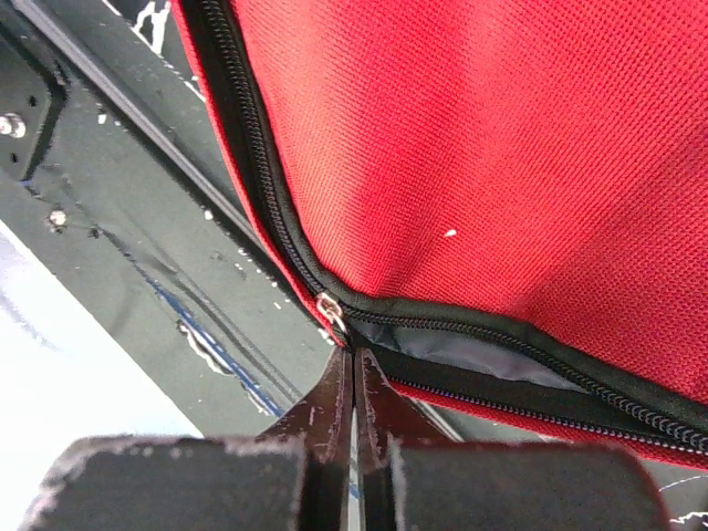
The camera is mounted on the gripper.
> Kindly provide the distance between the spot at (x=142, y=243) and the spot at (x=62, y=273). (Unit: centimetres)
Approx. 7.9 centimetres
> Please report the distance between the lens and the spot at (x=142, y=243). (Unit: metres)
Approx. 0.245 metres
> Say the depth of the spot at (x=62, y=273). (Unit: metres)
Approx. 0.279 metres
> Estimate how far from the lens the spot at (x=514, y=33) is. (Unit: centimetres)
Approx. 11.7 centimetres
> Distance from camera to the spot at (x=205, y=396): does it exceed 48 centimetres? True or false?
False
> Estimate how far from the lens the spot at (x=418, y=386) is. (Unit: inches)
Approx. 6.2 inches
